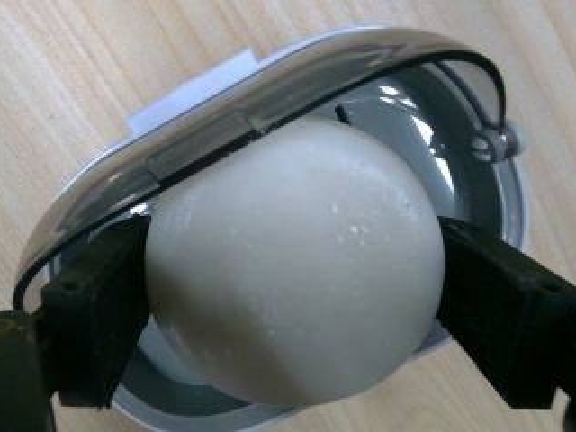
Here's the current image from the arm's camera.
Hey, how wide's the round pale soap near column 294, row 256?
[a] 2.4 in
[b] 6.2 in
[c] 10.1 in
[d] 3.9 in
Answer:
a
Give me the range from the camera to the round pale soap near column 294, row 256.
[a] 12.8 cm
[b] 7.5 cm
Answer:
b
